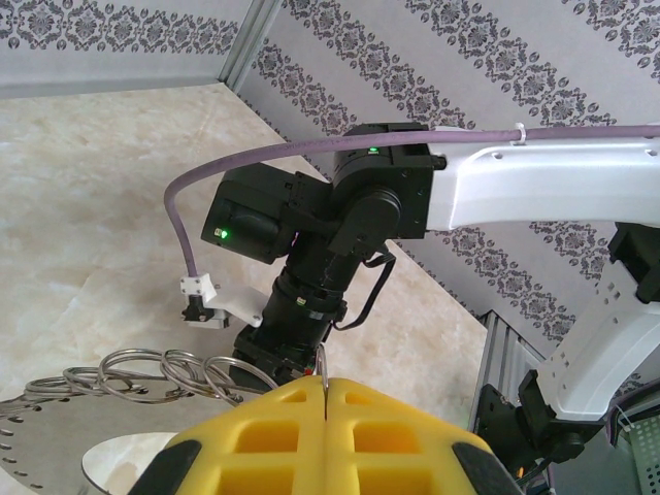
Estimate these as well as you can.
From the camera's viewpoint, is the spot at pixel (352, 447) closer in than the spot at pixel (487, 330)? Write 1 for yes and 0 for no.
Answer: 1
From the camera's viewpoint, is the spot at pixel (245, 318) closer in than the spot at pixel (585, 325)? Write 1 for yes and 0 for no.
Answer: 1
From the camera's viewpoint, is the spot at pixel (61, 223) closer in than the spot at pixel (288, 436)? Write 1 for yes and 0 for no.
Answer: 0
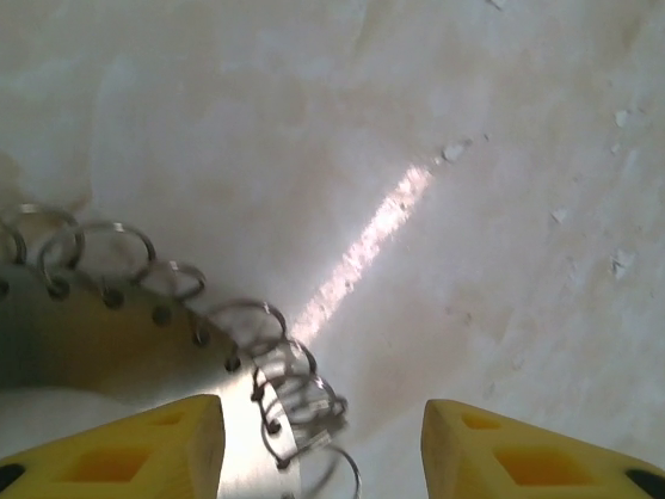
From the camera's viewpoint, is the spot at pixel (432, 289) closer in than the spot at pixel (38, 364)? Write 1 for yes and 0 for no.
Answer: 0
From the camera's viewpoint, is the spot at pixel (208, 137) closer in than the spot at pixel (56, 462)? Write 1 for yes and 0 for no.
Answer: 0
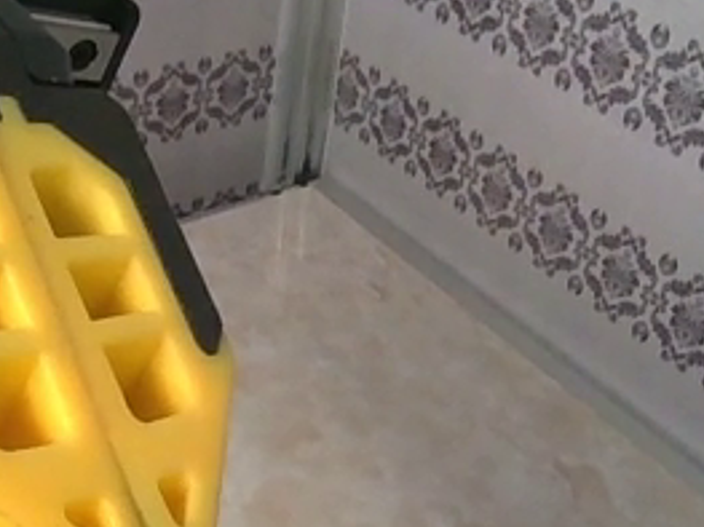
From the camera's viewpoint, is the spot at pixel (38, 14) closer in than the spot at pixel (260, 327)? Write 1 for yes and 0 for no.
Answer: 1
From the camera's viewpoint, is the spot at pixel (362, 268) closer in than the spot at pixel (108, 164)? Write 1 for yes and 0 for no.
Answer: 0
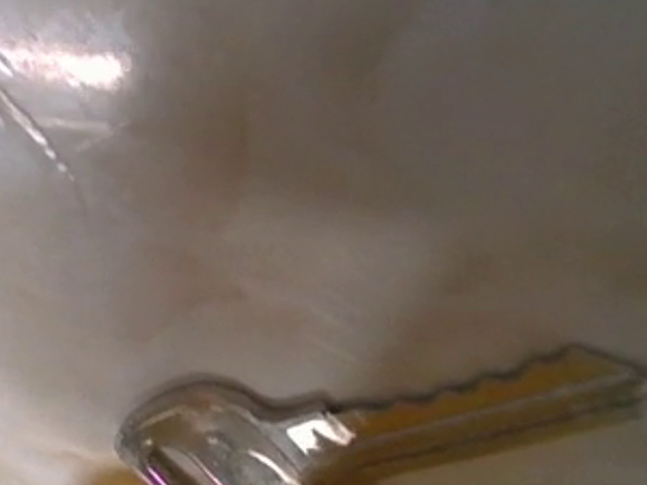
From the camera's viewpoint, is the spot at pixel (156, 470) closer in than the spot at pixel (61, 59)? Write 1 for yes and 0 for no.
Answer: 0
